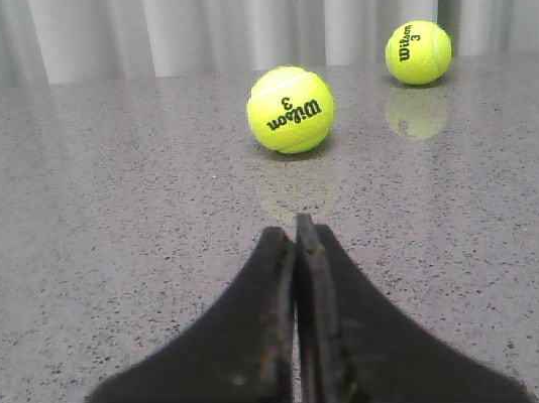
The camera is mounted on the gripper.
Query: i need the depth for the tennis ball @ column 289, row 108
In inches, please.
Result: Its depth is about 14 in.
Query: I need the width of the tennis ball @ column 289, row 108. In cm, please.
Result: Something like 6 cm.
